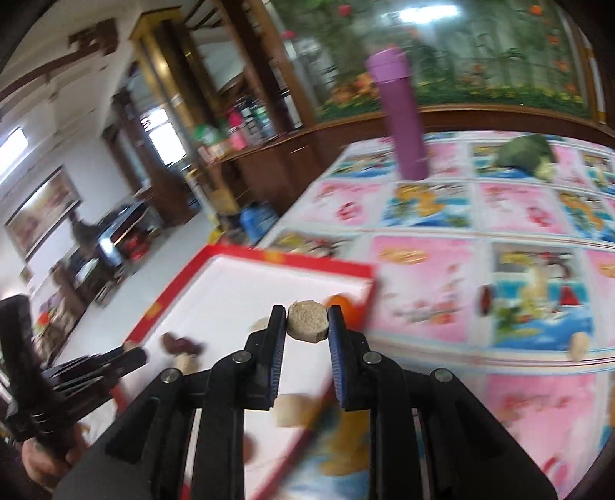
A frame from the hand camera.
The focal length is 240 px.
**Question:** Distance of the surface at x=224, y=241 from the lens?
**Answer:** Roughly 207.6 cm.

**Question:** What's the distance from my viewpoint to the surface at x=317, y=156?
**Answer:** Roughly 143.2 cm.

**Question:** Which of the surface at x=271, y=136 and the surface at x=350, y=82 is at the greater distance from the camera?
**Answer:** The surface at x=271, y=136.

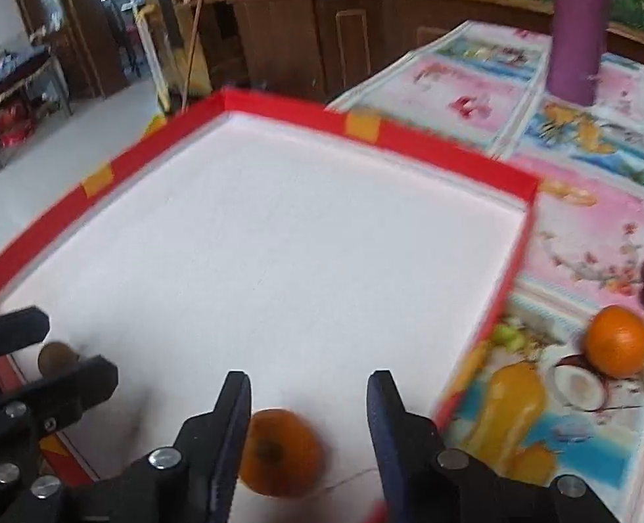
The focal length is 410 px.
**Question:** Distance of the surface at x=450, y=239 from the lens?
**Answer:** Roughly 21.8 cm.

**Question:** What's the distance from my viewpoint to the surface at x=566, y=395?
**Answer:** Roughly 15.1 cm.

**Question:** Which of the surface at x=91, y=267 and the surface at x=296, y=517 is at the greater distance from the camera?
**Answer:** The surface at x=91, y=267.

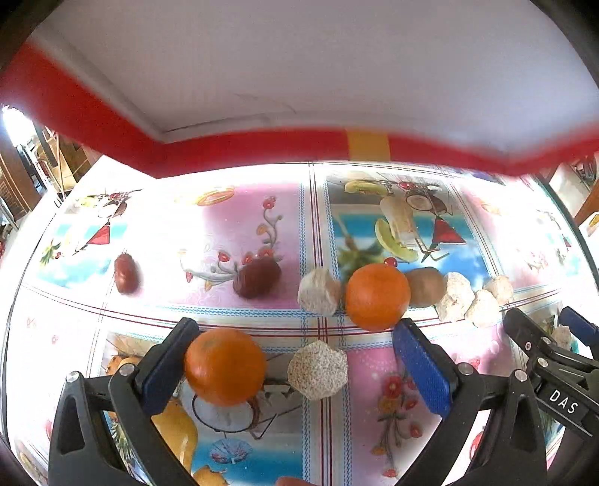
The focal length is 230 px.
**Question:** Distance of the surface at x=270, y=199 from the lens?
**Answer:** Roughly 17.1 cm.

**Question:** What's the distance from my viewpoint to the surface at x=354, y=180?
**Answer:** Roughly 18.7 cm.

**Question:** Which of the surface at x=466, y=230 and the surface at x=365, y=430 is at the greater distance from the camera?
**Answer:** The surface at x=466, y=230.

